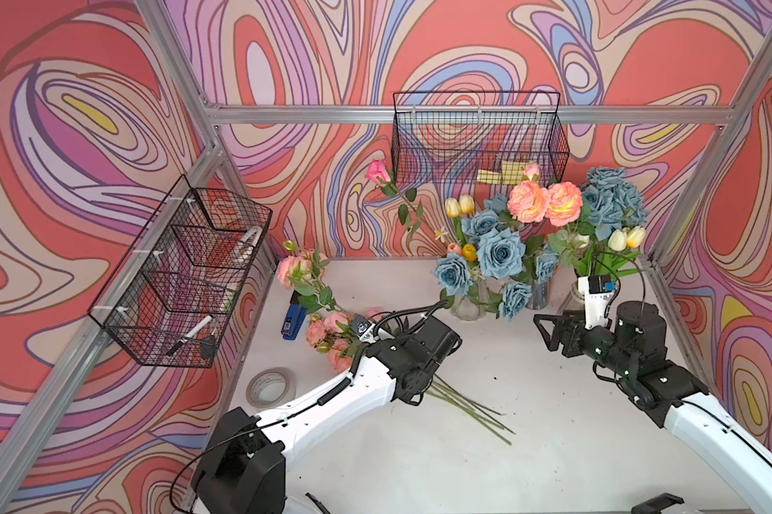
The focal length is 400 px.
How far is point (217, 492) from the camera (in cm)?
44.6
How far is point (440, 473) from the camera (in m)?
0.848
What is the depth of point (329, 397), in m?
0.490
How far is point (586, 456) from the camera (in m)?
0.856
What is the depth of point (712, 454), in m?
0.497
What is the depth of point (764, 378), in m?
0.852
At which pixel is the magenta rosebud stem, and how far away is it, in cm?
(378, 172), 83.6 cm
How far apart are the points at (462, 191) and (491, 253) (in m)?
0.426
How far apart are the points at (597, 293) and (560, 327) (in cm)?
8.4
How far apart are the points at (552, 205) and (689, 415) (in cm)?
39.5
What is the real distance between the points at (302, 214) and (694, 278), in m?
1.098
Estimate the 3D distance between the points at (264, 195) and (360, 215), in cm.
25.6
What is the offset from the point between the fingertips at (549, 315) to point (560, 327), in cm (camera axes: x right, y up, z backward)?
-0.6, -1.7, 9.8
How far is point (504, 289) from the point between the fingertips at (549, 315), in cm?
10.3
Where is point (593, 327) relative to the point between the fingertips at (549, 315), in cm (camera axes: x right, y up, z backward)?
5.1, -1.7, 9.6
